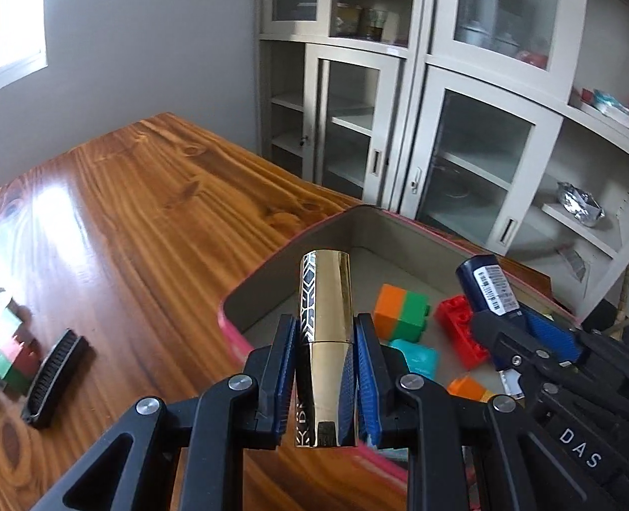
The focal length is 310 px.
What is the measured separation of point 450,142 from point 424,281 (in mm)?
814

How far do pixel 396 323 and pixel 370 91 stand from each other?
4.282ft

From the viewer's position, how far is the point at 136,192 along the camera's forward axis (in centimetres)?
39.3

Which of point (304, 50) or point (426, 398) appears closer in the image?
point (426, 398)

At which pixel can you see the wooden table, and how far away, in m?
(136, 210), 0.359 m

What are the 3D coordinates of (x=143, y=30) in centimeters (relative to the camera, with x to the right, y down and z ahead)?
(-68.4, -87.2, 82.8)

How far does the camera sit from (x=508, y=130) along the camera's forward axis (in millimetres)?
762

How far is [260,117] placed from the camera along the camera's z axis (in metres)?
1.471

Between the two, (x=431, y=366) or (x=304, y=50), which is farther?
(x=304, y=50)

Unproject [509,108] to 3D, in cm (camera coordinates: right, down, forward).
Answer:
(53.1, -39.6, 64.5)

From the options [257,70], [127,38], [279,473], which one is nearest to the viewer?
[279,473]

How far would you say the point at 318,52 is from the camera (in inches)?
39.77

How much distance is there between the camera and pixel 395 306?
0.228 meters

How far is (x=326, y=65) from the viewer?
103.9cm

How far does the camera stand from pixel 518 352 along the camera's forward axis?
116 millimetres

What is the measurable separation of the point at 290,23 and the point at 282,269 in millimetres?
1244

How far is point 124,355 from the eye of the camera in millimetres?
214
